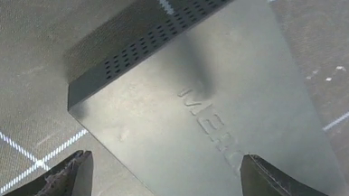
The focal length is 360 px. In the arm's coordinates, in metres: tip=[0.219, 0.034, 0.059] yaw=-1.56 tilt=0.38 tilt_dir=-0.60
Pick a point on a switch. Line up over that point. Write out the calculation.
Switch: pixel (219, 134)
Where the gripper would land: (154, 126)
Offset right in the picture ≈ 0.034 m
Offset up in the picture ≈ -0.010 m
Picture right, in the arm's axes = (cos(yaw), sin(yaw)) = (cos(-1.56), sin(-1.56)) = (0.011, -1.000)
Picture up, in the arm's axes = (-sin(yaw), cos(yaw)) = (1.000, 0.011)
Move = offset right × picture right + offset up × picture up = 0.034 × (0.011, -1.000) + (-0.010) × (1.000, 0.011) = (-0.010, -0.034) m
Goal = tip + move = (0.219, 0.034) + (-0.010, -0.034) = (0.209, 0.000) m
Length of the move = √((-0.010)² + (-0.034)²) = 0.035 m
Already lined up (within 0.02 m)? 0.035 ≥ 0.02, so no
